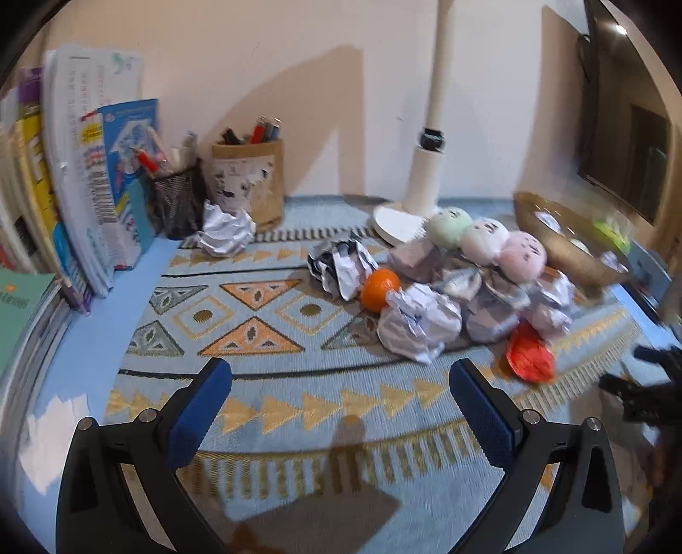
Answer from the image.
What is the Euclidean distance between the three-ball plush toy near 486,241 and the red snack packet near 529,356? I get 10.4 cm.
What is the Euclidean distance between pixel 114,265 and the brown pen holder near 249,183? I get 21.5 cm.
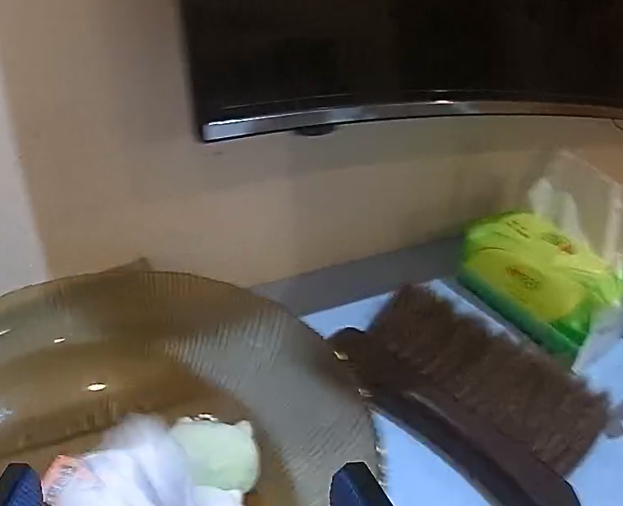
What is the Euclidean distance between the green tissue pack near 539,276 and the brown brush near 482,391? I get 11.8 cm.
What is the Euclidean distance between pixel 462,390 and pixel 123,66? I get 29.7 cm.
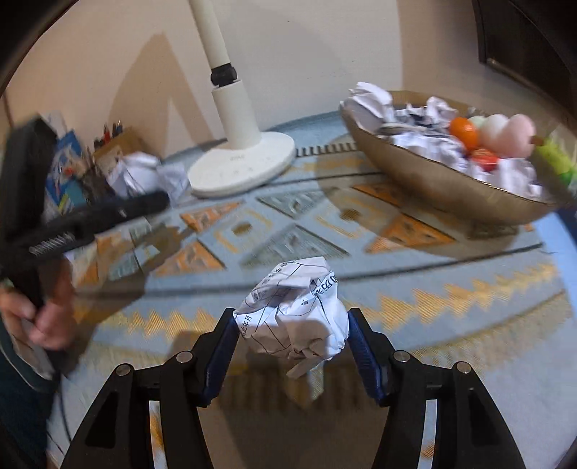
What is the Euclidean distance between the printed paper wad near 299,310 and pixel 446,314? I get 7.5 cm.
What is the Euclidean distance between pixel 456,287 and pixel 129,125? I get 54.3 cm.
